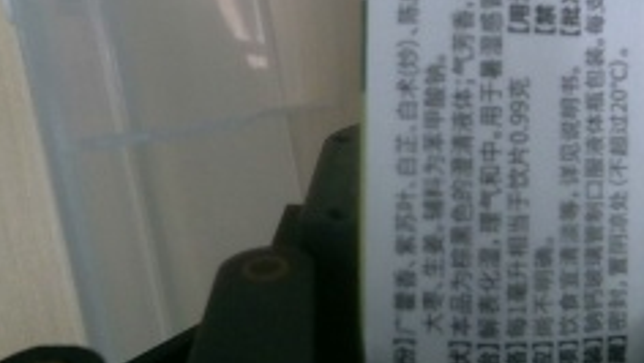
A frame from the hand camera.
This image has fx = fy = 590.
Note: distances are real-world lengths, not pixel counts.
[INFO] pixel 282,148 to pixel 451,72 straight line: 119mm
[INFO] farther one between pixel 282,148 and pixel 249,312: pixel 282,148
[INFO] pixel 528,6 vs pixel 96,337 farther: pixel 96,337
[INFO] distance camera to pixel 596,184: 63mm
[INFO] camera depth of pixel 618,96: 62mm
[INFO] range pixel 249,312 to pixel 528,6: 45mm
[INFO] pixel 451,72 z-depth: 62mm
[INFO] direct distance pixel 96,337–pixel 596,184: 172mm
